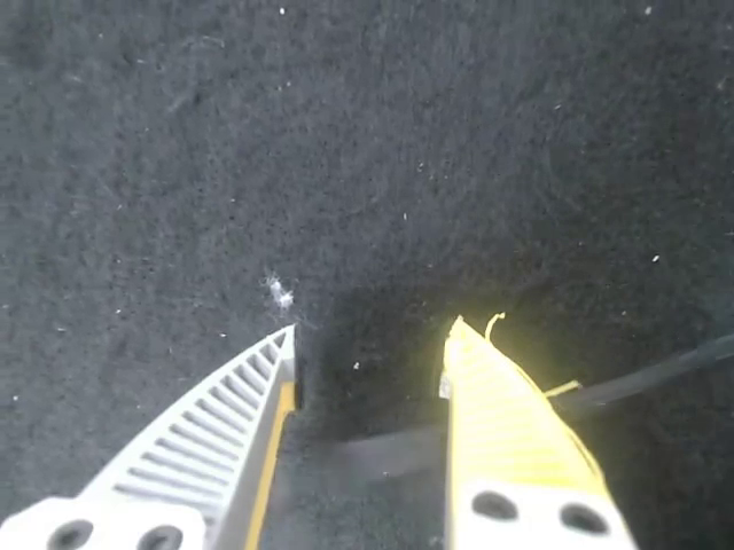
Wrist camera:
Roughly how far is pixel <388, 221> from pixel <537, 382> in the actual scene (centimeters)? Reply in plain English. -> It's about 5.7cm.
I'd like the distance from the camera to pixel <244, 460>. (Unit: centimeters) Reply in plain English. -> 8.5cm, roughly.
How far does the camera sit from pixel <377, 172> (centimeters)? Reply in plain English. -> 13.3cm, roughly.
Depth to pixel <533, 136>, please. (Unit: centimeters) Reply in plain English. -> Maybe 13.2cm.
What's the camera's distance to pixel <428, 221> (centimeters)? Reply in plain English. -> Roughly 13.4cm from the viewpoint.
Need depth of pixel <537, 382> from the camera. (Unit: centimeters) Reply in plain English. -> It's roughly 13.7cm from the lens.
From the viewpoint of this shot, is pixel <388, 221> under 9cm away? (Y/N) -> N.
